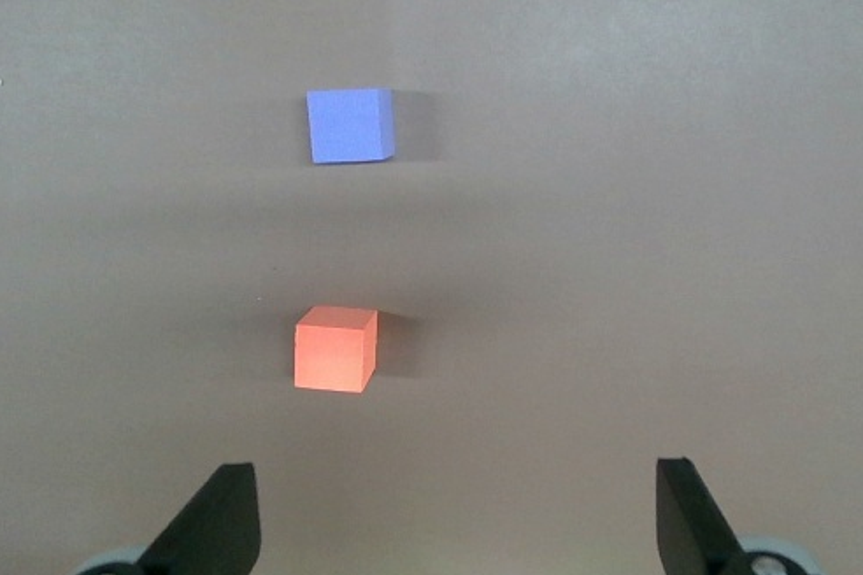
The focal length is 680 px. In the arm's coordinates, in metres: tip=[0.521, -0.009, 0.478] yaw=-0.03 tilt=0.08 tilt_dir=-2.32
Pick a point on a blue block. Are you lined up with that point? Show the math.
Blue block: pixel (351, 118)
Where the gripper would land: (511, 200)
Error right in the picture ~ -0.131 m
Error up in the picture ~ 0.079 m
Picture right, in the arm's axes = (cos(yaw), sin(yaw)) = (cos(-0.03), sin(-0.03)) = (1.000, -0.030)
Picture up, in the arm's axes = (-sin(yaw), cos(yaw)) = (0.030, 1.000)
Move = error right * picture right + error up * picture up = -0.131 * (1.000, -0.030) + 0.079 * (0.030, 1.000) = (-0.129, 0.083) m
New position = tip + move = (0.521, -0.009) + (-0.129, 0.083) = (0.392, 0.074) m
Distance to move = sqrt((-0.129)**2 + 0.083**2) = 0.153 m
Lined up (within 0.02 m)? 0.153 >= 0.02, so no
